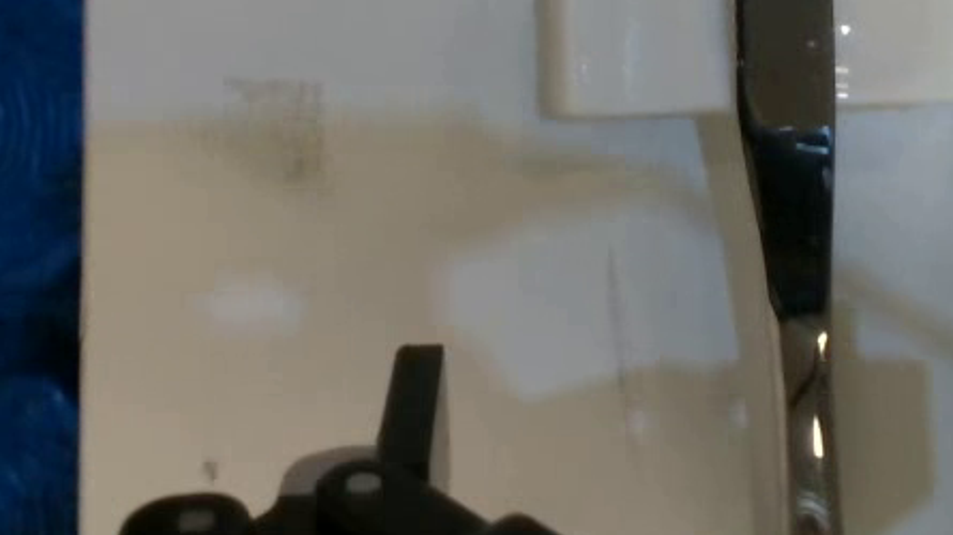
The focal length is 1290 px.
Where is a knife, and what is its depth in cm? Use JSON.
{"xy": [784, 24], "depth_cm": 22.6}
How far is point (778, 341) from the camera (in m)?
0.25
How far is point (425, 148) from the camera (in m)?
0.25
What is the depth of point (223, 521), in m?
0.12
